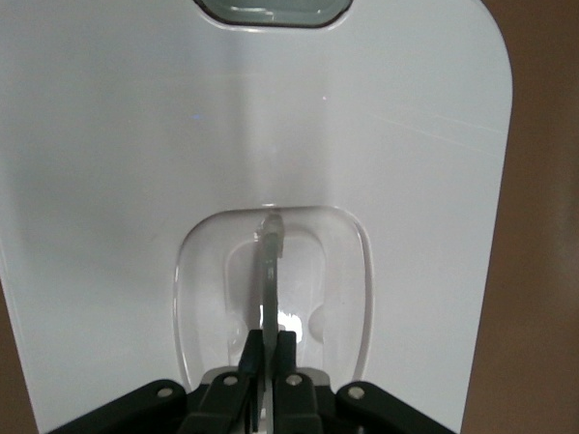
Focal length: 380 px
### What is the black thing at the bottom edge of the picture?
A robot gripper

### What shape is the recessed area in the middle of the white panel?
It is roughly a square with rounded corners.

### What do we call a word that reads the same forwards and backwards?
It is called a palindrome.

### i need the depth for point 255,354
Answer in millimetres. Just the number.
139

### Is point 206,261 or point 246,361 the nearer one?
point 246,361

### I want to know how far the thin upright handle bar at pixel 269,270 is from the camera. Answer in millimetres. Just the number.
168

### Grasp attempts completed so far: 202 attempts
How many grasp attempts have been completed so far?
202 attempts

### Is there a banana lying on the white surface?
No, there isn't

